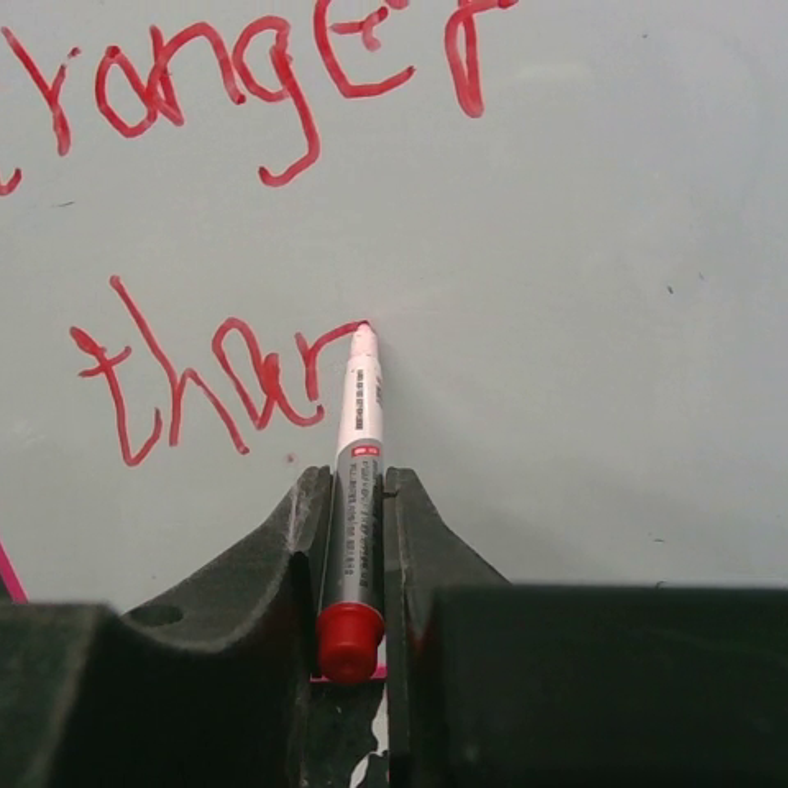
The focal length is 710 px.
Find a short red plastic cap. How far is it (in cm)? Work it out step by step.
Pixel: (348, 623)
Endpoints: (350, 603), (350, 683)
Span in pixels = 683 − 603 = 80 px
Physical span ≈ 1.1 cm
Distance from the camera = focal length × physical span / span in pixels = 710 × 1.1 / 80 = 9.8 cm
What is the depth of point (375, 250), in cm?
21.7
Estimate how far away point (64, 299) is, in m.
0.240
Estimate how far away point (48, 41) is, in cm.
21.0
